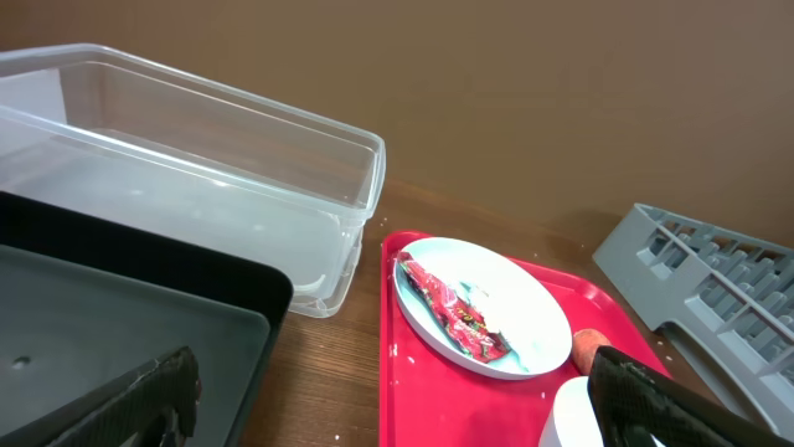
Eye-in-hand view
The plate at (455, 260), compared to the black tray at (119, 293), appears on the right side in the image.
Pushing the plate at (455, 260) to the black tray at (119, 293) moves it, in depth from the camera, closer
